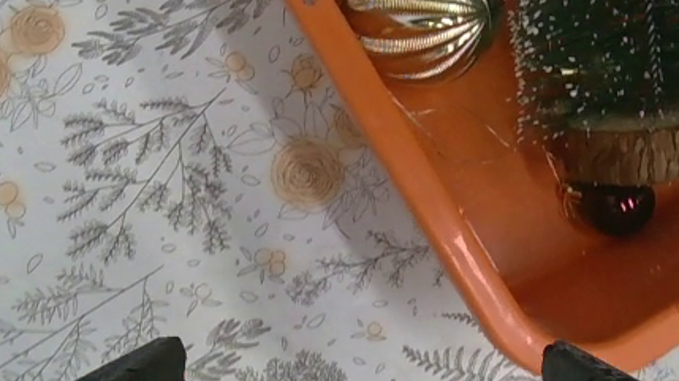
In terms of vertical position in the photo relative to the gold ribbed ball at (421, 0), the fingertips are further down.
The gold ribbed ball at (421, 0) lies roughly 7.4 in from the fingertips.
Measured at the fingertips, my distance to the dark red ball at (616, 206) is 8.9 in.
